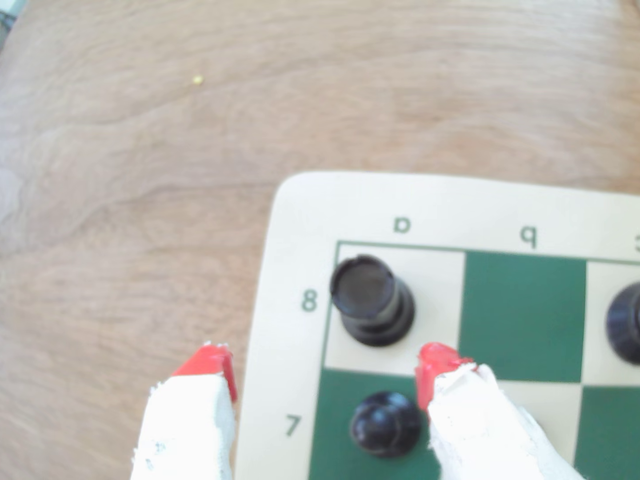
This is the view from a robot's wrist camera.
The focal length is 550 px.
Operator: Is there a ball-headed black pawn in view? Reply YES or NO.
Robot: YES
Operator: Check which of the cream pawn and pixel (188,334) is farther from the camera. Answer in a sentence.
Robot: I don't see the cream pawn anywhere in the frame.
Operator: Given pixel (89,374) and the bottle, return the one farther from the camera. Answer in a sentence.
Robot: I can't see the bottle here.
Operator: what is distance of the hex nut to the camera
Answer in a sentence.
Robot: There isn't a hex nut in this view.
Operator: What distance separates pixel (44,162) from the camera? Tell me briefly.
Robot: Close to 8.1 inches.
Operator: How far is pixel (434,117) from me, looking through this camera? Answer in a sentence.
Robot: Pixel (434,117) sits about 6.7 inches away.
